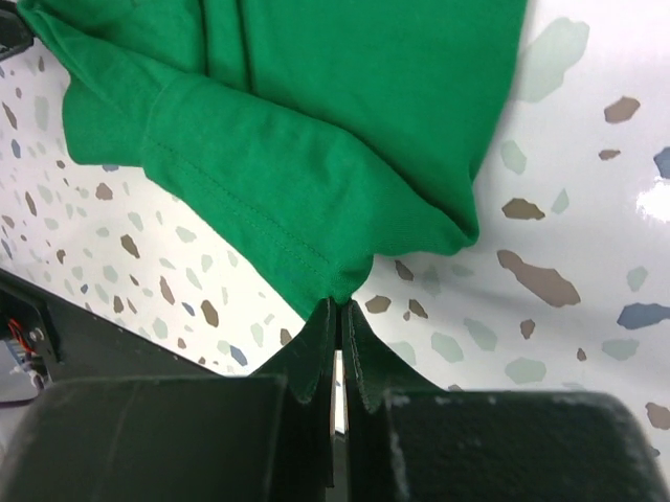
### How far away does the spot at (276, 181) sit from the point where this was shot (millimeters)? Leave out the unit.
149

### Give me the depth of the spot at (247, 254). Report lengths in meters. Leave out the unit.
0.169

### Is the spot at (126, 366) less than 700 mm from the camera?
yep

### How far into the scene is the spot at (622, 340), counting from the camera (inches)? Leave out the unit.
5.5

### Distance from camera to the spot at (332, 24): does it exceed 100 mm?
yep

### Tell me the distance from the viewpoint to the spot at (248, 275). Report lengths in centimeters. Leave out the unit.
22.6

